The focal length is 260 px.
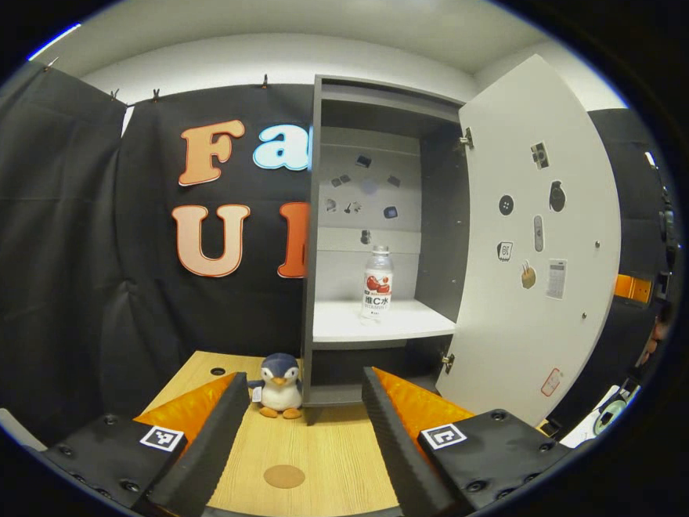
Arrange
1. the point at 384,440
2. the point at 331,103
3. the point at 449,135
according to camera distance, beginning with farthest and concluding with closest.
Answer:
the point at 449,135
the point at 331,103
the point at 384,440

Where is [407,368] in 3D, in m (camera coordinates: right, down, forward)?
(0.209, 0.383, 0.697)

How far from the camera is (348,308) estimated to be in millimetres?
710

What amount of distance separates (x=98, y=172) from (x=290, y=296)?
41.17 inches

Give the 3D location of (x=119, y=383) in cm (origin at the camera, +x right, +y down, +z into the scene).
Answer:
(-90.9, 61.3, 59.4)

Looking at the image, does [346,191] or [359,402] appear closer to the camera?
[359,402]

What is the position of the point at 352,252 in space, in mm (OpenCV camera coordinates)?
(27, -21, 797)

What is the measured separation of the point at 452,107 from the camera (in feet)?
1.667

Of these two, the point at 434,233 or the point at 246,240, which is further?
the point at 246,240

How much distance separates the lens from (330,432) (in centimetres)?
54.8

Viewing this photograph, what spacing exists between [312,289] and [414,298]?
48.6 cm

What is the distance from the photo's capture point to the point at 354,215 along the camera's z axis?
2.605 feet

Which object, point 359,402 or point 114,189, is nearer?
point 359,402

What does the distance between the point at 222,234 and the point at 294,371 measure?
0.639m

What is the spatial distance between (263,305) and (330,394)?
0.520 m

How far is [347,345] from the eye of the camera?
81.9 cm

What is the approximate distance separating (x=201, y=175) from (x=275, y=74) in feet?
2.370

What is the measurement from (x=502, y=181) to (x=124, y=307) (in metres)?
1.340

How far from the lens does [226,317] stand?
36.39 inches

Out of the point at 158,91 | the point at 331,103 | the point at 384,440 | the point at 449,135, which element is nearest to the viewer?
the point at 384,440

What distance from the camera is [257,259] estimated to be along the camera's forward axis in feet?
3.013

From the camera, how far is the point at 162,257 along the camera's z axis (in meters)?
0.846

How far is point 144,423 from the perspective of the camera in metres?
0.058
